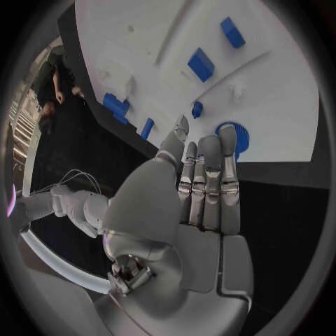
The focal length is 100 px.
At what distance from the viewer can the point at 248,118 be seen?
92 millimetres

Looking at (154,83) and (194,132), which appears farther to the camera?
(194,132)

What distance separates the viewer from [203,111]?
0.415 ft

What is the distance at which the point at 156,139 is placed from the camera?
0.274 m

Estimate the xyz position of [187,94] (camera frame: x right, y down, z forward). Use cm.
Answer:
(2.5, -8.0, 11.3)

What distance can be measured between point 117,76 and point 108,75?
2.3cm

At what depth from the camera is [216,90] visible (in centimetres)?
9.0

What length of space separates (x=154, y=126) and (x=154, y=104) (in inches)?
2.48

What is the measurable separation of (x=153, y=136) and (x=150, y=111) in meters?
0.086

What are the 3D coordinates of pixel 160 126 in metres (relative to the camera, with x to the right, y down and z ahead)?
(-0.020, -0.077, 0.211)

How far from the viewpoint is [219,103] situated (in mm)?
103

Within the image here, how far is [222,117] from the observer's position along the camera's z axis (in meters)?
0.118

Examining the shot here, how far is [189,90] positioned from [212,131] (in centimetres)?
7.2

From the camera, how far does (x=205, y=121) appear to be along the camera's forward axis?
0.142 metres

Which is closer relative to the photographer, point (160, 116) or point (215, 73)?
point (215, 73)

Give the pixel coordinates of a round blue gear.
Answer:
[239, 140]

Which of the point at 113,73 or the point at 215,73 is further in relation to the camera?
the point at 113,73

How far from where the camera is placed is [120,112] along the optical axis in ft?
0.601
